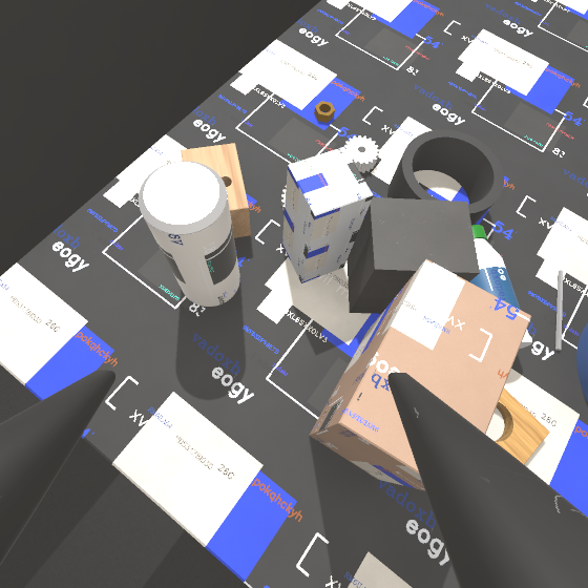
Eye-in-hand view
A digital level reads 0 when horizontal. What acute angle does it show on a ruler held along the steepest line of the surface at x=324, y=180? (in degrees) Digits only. 0
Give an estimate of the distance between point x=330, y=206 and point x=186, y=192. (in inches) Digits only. 3.6
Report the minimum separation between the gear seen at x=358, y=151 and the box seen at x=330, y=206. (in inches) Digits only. 3.0
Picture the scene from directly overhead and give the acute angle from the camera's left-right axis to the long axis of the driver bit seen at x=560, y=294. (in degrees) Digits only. 74
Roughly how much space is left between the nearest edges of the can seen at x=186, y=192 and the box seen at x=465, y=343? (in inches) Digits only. 4.6
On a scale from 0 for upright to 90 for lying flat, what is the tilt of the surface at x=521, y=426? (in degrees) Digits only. 90
